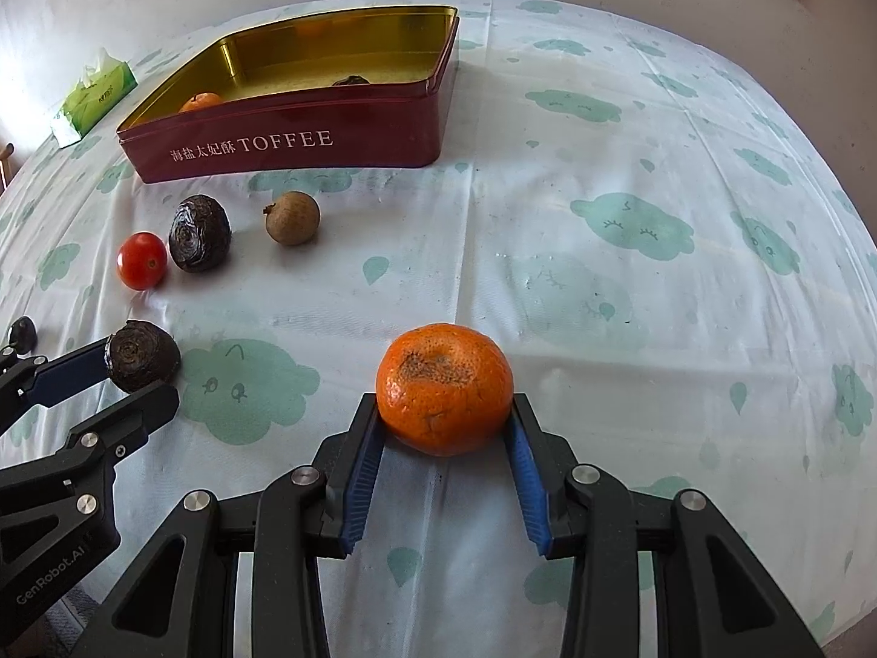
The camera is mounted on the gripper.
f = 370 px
### Estimate the camera's range to the small brown fruit located at [292, 222]. I need it in mm. Roughly is fine.
152 mm

### Estimate the camera's range to the orange located at [443, 384]. I need it in mm. Roughly is fine.
99 mm

### Estimate the camera's range to the tomato. I need it in mm. Roughly is fine.
140 mm

### Check whether the width of the orange located at [443, 384] is under 60 mm.
yes

